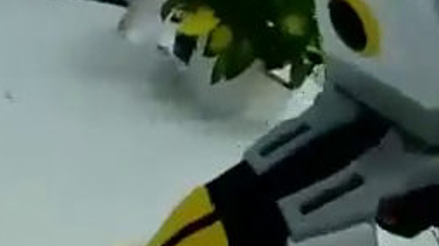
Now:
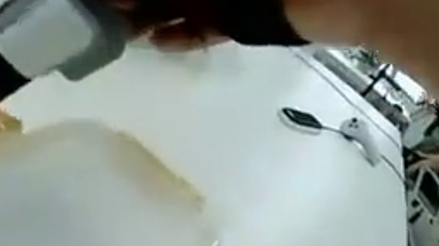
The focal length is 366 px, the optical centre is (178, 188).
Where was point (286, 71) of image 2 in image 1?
hidden
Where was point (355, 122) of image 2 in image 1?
hidden
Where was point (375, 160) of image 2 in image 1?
hidden
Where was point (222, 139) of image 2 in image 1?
hidden
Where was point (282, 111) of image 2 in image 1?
hidden
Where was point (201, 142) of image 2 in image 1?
hidden
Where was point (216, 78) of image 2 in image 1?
hidden
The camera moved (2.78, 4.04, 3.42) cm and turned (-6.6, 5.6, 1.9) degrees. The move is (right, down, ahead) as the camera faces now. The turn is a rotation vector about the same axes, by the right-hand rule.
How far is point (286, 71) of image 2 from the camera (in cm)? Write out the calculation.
Same point in image 1: hidden, so can't triangulate
Estimated depth ≈ 95.8 cm
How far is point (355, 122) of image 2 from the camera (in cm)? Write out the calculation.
Same point in image 1: hidden, so can't triangulate
Estimated depth ≈ 75.8 cm
